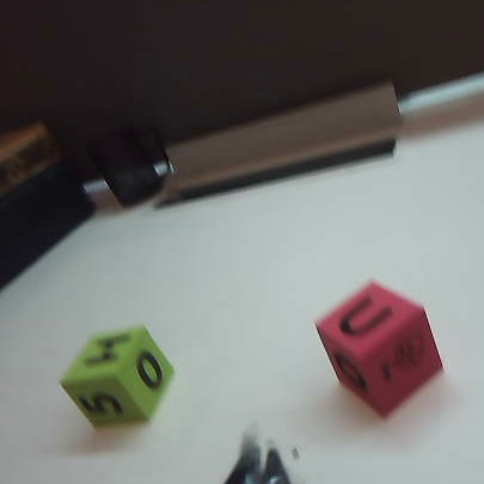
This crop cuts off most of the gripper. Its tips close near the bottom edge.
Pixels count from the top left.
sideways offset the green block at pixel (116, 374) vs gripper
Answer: left by 13.5 cm
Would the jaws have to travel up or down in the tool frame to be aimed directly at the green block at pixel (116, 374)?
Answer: down
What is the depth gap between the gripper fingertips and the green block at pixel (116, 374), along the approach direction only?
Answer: 21.9 cm
